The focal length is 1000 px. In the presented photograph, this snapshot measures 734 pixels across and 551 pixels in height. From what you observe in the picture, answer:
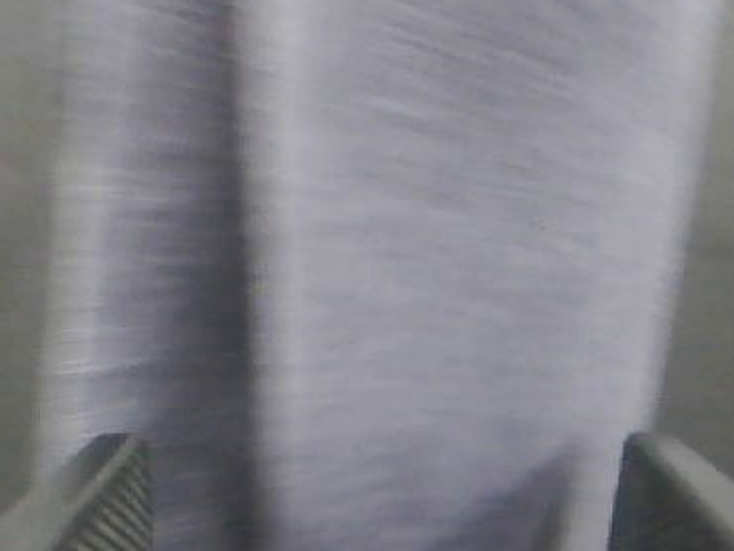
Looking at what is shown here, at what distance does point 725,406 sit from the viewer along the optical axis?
341 millimetres

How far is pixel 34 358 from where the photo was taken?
333 millimetres

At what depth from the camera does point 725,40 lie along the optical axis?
62.4 centimetres

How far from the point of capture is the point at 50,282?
14.44 inches

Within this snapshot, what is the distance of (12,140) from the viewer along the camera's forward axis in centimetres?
44.5

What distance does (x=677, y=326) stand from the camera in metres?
0.38
